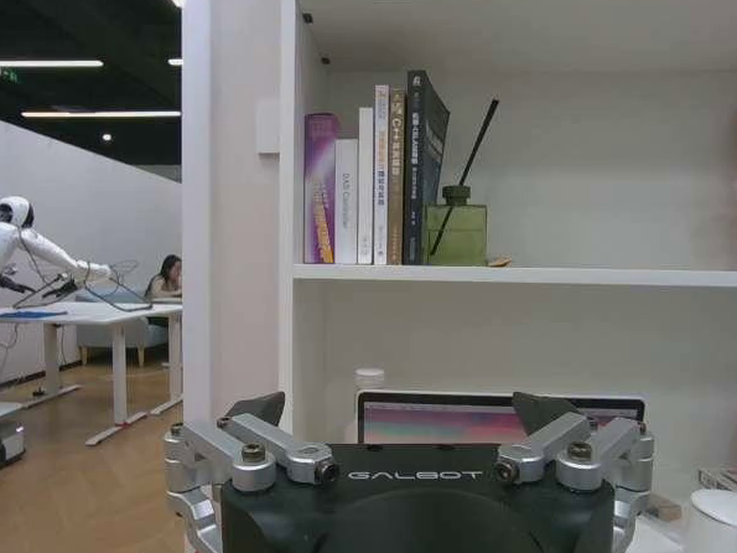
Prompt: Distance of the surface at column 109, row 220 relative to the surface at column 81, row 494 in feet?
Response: I get 10.8 ft.

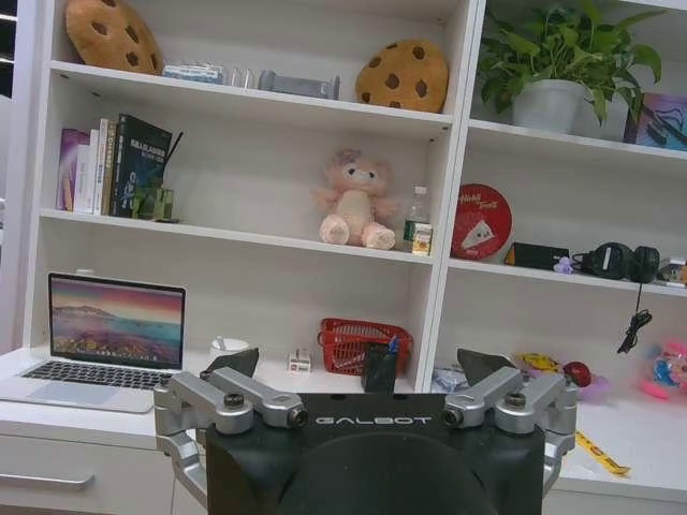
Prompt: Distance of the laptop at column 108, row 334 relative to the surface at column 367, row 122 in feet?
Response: I get 2.7 ft.

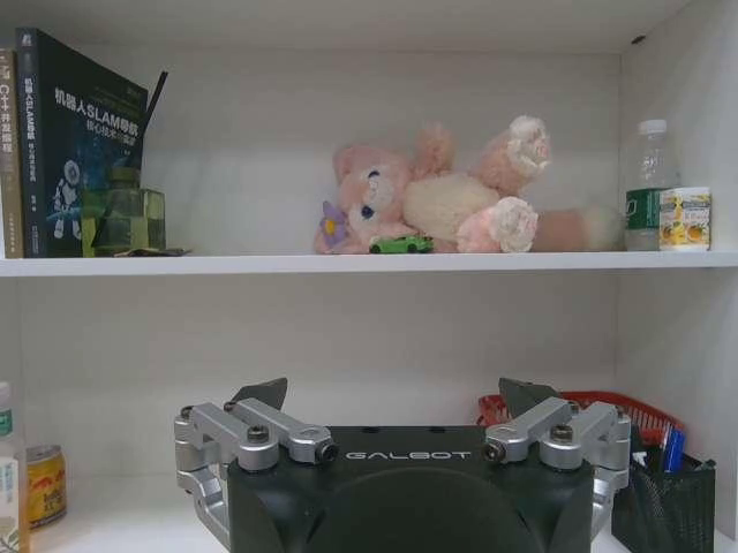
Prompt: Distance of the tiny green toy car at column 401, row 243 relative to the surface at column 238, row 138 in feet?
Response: I get 1.1 ft.

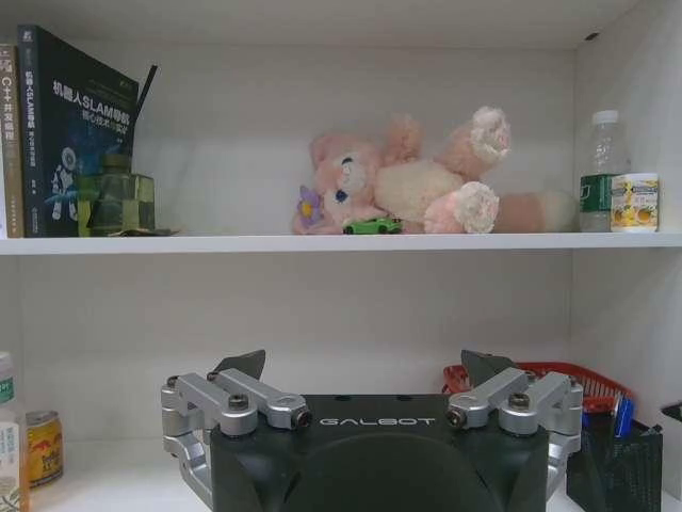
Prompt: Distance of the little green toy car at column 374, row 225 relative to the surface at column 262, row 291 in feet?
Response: I get 0.9 ft.

